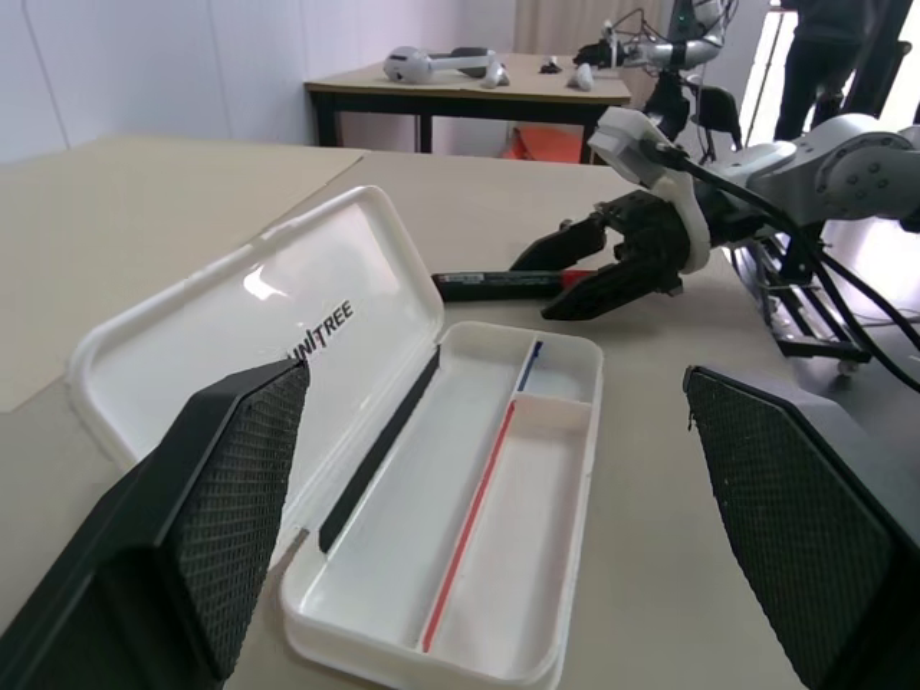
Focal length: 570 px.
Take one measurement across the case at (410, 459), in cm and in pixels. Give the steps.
Actual span ~ 16.6 cm
Edge pixels: (221, 260), (567, 625)
Span in the image = sqrt((567 - 221)**2 + (625 - 260)**2) = 503 px
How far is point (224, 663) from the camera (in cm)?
6.8
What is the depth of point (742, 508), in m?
0.083
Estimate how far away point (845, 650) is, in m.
0.062
